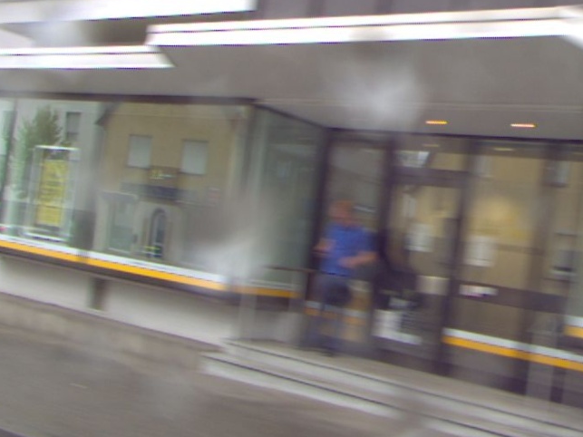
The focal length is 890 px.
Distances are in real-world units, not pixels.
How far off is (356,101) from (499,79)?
6.63ft

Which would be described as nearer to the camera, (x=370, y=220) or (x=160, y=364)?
(x=160, y=364)

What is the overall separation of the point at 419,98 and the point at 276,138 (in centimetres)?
272

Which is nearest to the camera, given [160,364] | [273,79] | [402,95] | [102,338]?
[402,95]

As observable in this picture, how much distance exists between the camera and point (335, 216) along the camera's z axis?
10021mm

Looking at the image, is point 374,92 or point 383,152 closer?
point 374,92

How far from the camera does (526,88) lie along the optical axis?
7.52 meters

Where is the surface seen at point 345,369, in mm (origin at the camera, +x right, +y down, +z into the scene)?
(578, 1529, 9378)

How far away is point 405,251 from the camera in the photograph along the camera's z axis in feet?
40.2

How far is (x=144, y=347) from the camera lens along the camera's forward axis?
36.4 ft

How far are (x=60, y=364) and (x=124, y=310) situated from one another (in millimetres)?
1960

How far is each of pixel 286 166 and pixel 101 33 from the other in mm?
3908

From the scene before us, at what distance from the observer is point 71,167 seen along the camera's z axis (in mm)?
13091

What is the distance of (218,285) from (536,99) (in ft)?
14.3

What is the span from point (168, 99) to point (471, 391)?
517 centimetres

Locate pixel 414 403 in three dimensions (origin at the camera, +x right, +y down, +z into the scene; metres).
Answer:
(1.21, 1.75, 8.66)

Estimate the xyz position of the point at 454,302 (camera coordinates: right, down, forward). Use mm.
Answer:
(1804, 892, 9732)

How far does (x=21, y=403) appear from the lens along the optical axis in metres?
7.93

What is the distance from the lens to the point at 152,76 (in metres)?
10.7

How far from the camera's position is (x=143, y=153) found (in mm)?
12855

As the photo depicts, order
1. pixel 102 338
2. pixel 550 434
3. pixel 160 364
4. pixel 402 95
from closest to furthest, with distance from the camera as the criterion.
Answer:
pixel 550 434 < pixel 402 95 < pixel 160 364 < pixel 102 338

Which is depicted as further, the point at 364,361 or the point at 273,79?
the point at 364,361

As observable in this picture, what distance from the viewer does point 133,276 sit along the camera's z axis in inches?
450
